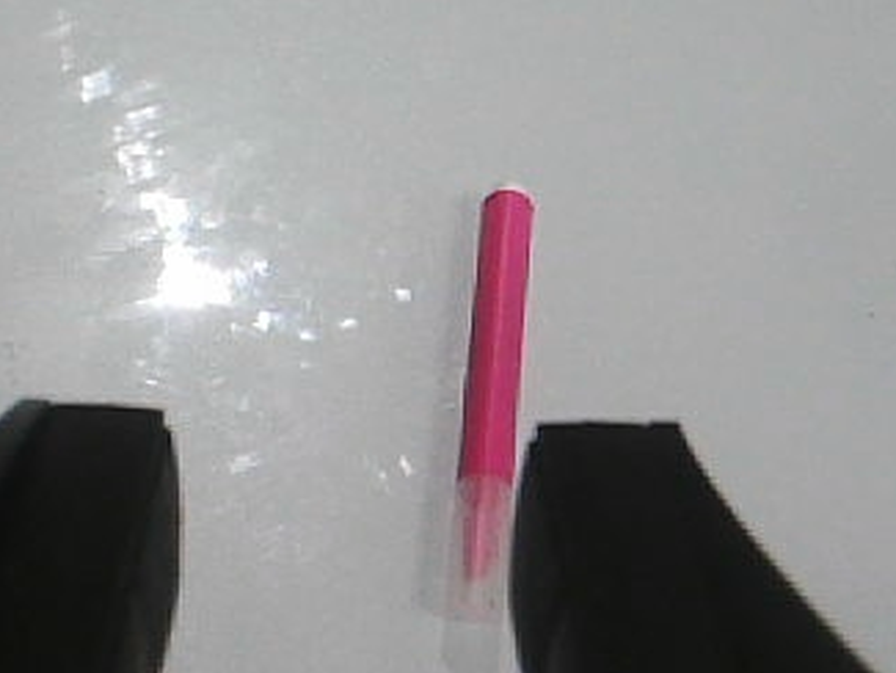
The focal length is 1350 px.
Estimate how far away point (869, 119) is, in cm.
45.7
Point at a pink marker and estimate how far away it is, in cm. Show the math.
Position in the image: (505, 241)
Edge pixels: (477, 614), (508, 187)
Size in the image = sqrt((508 - 477)^2 + (614 - 187)^2) = 428 px
Real size ≈ 12.5 cm
Depth = focal length * real size / size in the image = 1350 * 12.5 / 428 = 39.4 cm
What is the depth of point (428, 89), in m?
0.447
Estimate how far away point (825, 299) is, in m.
0.415
